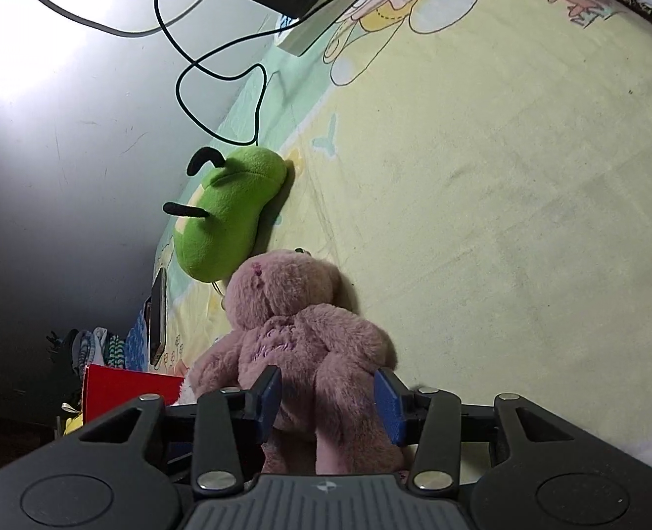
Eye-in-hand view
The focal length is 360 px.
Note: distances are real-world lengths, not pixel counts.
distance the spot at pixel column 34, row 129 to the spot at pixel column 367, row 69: 58.1 centimetres
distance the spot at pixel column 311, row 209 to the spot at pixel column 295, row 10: 21.6 centimetres
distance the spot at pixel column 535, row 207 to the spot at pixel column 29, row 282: 108.6 centimetres
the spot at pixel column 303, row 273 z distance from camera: 19.2 centimetres
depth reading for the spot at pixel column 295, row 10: 30.1 centimetres
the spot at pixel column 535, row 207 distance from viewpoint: 13.0 centimetres
